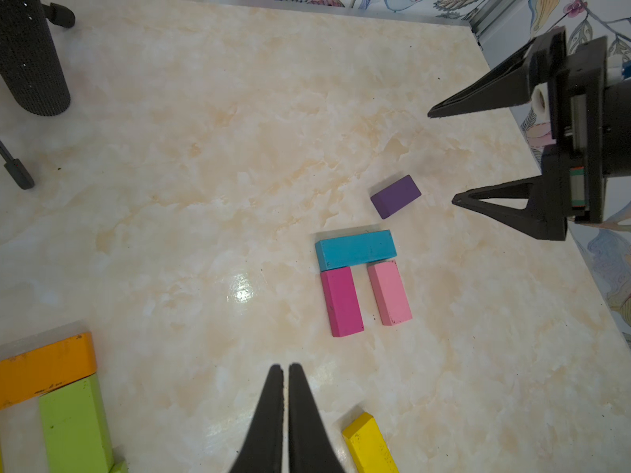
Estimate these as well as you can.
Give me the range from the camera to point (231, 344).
It's 22.8 cm away.

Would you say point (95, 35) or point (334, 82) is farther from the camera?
Point (334, 82) is deeper.

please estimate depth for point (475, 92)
About 19.2 cm.

